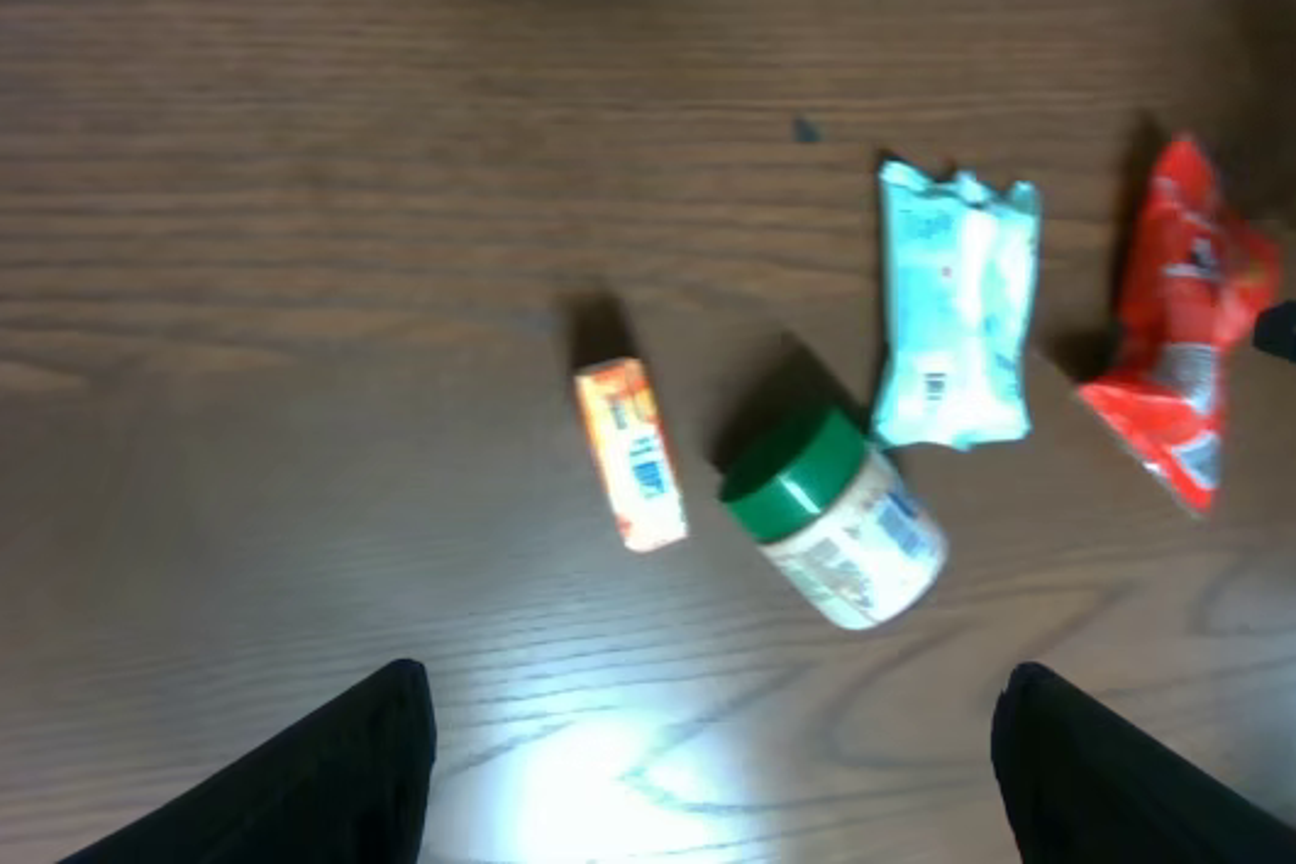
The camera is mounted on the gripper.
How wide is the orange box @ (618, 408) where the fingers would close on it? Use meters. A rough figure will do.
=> 0.03 m.
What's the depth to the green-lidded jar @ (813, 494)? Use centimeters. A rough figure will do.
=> 32 cm.
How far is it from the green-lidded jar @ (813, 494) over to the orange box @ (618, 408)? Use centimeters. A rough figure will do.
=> 8 cm.
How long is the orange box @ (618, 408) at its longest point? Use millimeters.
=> 76 mm.
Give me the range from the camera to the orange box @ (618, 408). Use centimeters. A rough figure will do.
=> 31 cm.
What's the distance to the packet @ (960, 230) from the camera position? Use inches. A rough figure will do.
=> 15 in.
